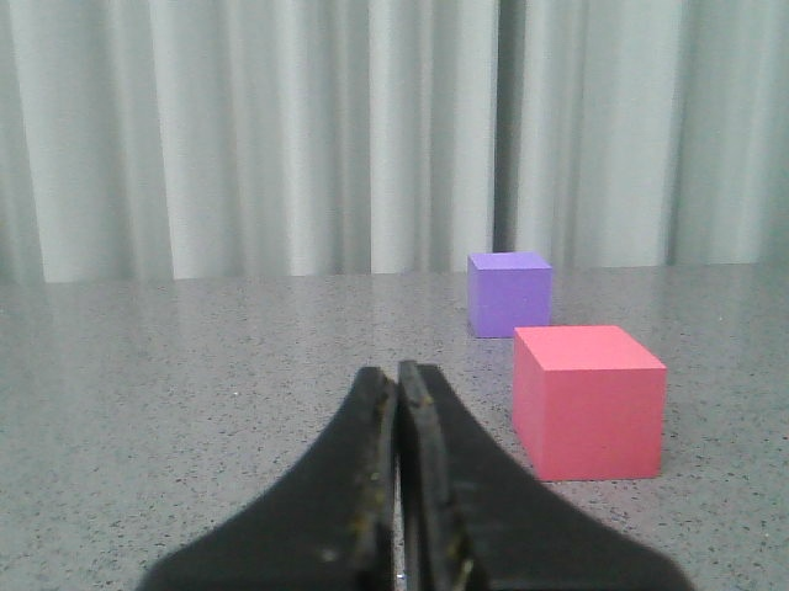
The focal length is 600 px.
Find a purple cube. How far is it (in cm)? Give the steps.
Location: (508, 282)
Edges: (509, 253), (509, 336)
Apparent size = 336 - 253 = 83 px
Actual size ~ 7.4 cm
Distance from the camera = focal length * actual size / apparent size = 600 * 7.4 / 83 = 53.5 cm
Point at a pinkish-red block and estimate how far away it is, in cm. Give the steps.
Location: (587, 382)
Edges: (589, 326), (589, 479)
Apparent size = 479 - 326 = 153 px
Actual size ~ 8.1 cm
Distance from the camera = focal length * actual size / apparent size = 600 * 8.1 / 153 = 31.8 cm
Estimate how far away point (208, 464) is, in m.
0.326
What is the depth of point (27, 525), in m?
0.279
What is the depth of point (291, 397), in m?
0.401
